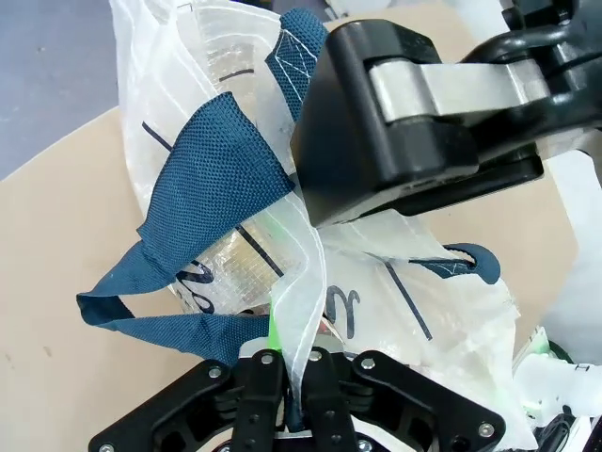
pixel <61, 427> observed depth: 25.9 centimetres.
estimated depth of pixel <401, 22>: 46.7 centimetres.
closer to camera (pixel <413, 29> vs pixel <47, 316>): Pixel <47, 316>.
camera proximity pixel <52, 15> vs pixel <112, 183>: Pixel <112, 183>.
pixel <29, 134> z-depth: 105.2 centimetres.
